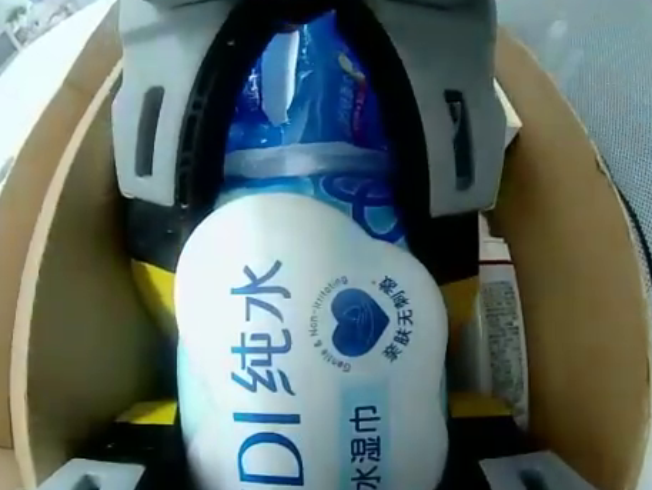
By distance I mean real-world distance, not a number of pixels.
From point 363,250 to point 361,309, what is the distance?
15mm

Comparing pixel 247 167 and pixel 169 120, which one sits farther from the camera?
pixel 247 167

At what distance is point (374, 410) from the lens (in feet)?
0.208

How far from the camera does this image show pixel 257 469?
5.8 centimetres

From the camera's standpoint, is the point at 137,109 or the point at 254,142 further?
the point at 254,142

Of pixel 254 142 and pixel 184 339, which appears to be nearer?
pixel 184 339

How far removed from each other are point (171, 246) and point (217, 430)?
54 millimetres

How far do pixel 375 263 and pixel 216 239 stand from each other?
0.044 meters

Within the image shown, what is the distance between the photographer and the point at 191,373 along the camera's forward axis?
0.234 feet

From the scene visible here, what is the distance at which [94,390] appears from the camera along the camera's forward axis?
0.058 metres

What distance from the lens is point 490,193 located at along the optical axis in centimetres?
7.2

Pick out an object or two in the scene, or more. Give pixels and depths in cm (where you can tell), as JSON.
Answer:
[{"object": "white printed label", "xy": [497, 335], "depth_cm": 9.9}, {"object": "open brown cardboard shoe box", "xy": [47, 335]}]

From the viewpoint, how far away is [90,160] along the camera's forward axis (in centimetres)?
6.5

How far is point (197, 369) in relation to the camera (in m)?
0.071

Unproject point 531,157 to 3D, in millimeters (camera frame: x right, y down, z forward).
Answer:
(82, -36, 97)

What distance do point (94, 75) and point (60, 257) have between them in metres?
0.228

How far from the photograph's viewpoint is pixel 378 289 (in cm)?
7.4

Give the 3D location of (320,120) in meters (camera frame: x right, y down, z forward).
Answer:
(-0.002, -0.044, 0.102)
